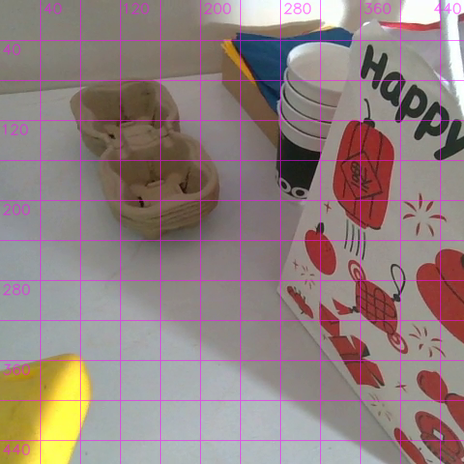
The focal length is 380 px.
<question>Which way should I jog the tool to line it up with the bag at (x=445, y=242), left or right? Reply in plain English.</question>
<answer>Confirmed: right.</answer>
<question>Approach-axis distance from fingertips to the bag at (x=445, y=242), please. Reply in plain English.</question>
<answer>Still 8.8 cm.</answer>
